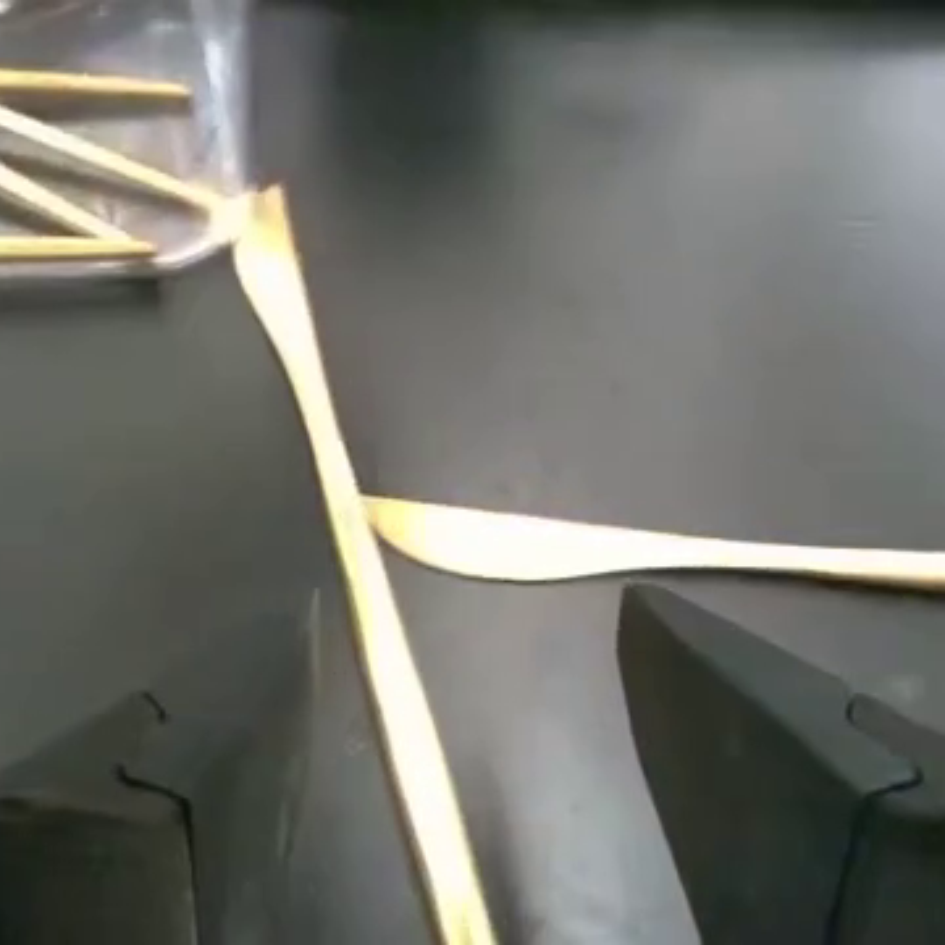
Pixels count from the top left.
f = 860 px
Depth of the slim gold utensil at pixel (x=363, y=565) from the viewer?
[A] 3.5 inches
[B] 7.1 inches
[C] 14.3 inches
=> [B]
In this wrist-cam shot, is the slim gold utensil at pixel (x=363, y=565) on the left or the right side of the fingers?
[A] right
[B] left
=> [B]
